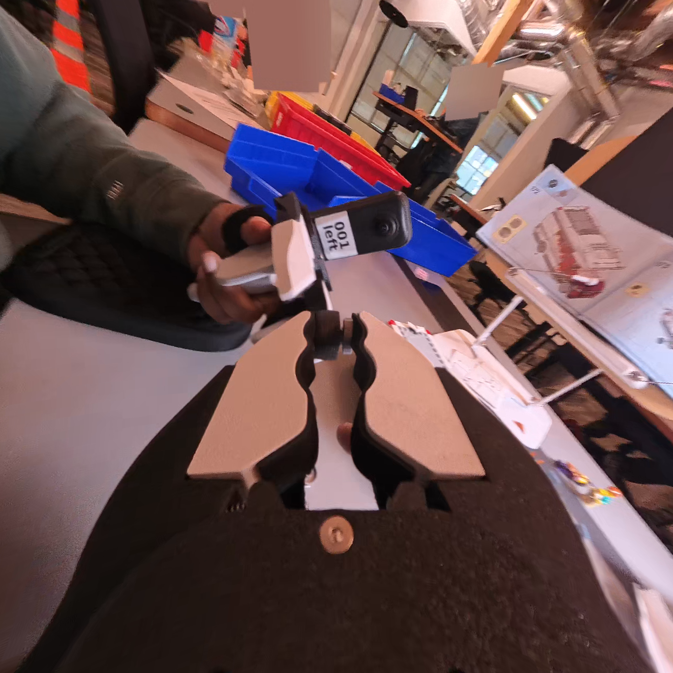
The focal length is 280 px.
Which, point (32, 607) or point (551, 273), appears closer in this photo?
point (32, 607)

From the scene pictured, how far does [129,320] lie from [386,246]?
0.219m

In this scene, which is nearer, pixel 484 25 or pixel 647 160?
pixel 647 160

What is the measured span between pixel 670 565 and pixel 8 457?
717 millimetres

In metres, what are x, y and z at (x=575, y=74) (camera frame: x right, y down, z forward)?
(2.936, -3.220, 3.470)

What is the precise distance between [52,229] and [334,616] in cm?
34.3

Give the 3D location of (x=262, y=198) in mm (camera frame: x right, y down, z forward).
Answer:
(-128, -237, 487)

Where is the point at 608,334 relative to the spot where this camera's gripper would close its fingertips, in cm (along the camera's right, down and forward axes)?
(33.2, 0.6, 20.0)

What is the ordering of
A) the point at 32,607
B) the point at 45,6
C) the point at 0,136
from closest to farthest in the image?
the point at 32,607
the point at 0,136
the point at 45,6

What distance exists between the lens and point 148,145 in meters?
0.475

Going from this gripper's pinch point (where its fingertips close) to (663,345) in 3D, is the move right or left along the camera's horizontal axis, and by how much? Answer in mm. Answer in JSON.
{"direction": "right", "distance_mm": 371}

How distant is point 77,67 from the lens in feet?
4.936

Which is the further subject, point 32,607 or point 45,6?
point 45,6

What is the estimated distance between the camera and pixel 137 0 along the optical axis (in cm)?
86.3

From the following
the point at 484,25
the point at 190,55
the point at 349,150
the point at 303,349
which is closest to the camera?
the point at 303,349

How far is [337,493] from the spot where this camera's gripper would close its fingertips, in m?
0.155

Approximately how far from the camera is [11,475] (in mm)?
145

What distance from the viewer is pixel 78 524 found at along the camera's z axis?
0.476 feet

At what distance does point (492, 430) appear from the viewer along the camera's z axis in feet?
0.239

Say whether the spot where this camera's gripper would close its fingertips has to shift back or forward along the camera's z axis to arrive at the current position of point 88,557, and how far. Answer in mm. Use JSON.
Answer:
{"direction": "back", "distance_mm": 94}

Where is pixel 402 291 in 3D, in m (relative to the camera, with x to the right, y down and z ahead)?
(0.137, -0.093, 0.589)

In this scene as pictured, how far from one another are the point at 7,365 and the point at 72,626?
8.40 inches

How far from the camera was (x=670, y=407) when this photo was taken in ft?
1.050

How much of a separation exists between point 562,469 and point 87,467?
54.6 cm

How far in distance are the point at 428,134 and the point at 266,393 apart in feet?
12.496

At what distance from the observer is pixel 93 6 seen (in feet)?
2.154

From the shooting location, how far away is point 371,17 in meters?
4.905
